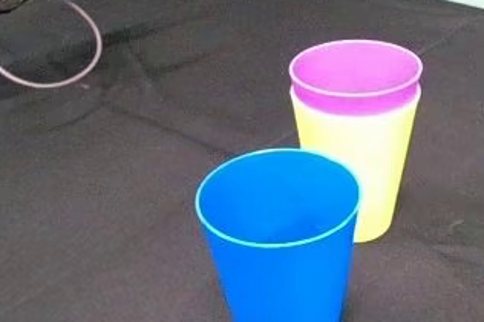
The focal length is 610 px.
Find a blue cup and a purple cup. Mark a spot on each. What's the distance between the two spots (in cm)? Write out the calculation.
Blue cup: at (281, 253), depth ≈ 20.7 cm
Purple cup: at (356, 75), depth ≈ 32.2 cm
Difference in the image plane ≈ 9.5 cm
Depth difference = 32.2 - 20.7 = 11.5 cm
Distance = √(difference in the image plane² + depth difference²) = √(9.5² + 11.5²) = 14.9 cm
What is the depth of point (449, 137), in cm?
41.2
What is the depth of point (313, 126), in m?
0.287
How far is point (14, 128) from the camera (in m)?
0.451
